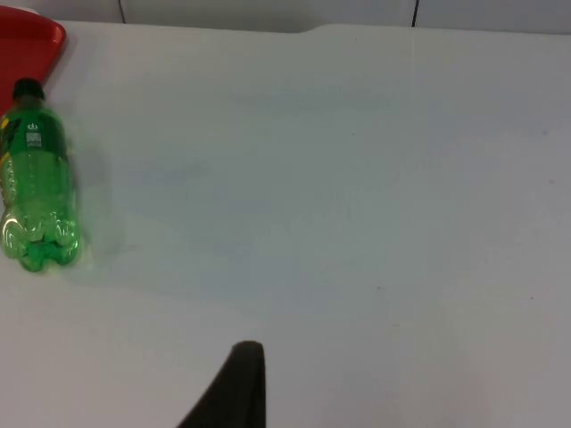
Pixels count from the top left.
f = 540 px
Camera-to-pixel <327, 317> range? In cm, please. A rough figure will do. Leave out the unit.
Answer: 45
Say the depth of pixel <395, 338>. In cm, please. A rough figure will do. Leave out the unit.
Answer: 43
What's the depth of pixel <173, 70> in this frame? In cm, please. A rough figure will do. Leave out the unit.
Answer: 67
How far does pixel <327, 317> sit from pixel <37, 394>? In cm, please. A rough figure will do. Leave out the unit.
Answer: 23
